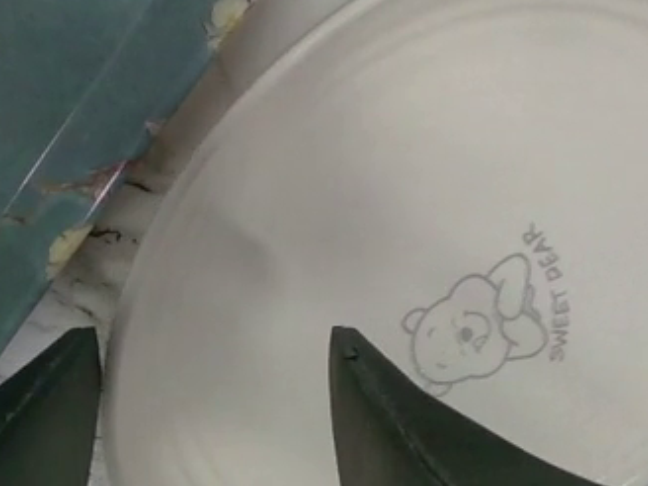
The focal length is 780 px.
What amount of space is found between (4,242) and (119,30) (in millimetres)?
47

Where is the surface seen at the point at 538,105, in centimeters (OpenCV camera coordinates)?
(4.8, -3.1, 18.0)

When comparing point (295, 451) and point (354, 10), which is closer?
point (354, 10)

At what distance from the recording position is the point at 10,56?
13.7cm

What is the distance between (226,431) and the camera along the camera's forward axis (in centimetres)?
19.1

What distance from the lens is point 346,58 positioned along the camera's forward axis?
15.7cm

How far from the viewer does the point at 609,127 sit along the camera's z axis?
0.188 m

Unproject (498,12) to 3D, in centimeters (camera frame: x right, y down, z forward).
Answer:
(3.6, -4.7, 16.4)

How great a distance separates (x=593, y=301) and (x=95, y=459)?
0.134 metres

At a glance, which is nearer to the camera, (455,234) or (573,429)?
(455,234)

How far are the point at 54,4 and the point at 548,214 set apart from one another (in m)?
0.123

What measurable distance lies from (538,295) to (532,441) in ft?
0.153

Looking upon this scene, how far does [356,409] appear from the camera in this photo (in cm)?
11.2

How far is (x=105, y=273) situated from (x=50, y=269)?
2.6 centimetres

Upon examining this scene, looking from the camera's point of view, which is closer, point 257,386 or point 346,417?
point 346,417

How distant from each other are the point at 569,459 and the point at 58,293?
0.501ft

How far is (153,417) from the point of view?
0.580ft

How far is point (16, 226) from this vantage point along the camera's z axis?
14.8cm

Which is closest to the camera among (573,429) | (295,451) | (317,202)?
(317,202)

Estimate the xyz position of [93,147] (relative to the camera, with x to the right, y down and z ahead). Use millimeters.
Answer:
(-43, -18, 142)

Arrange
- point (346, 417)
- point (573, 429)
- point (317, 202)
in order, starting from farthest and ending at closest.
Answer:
point (573, 429) → point (317, 202) → point (346, 417)

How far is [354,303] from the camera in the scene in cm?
18.7

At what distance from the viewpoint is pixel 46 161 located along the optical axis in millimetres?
147
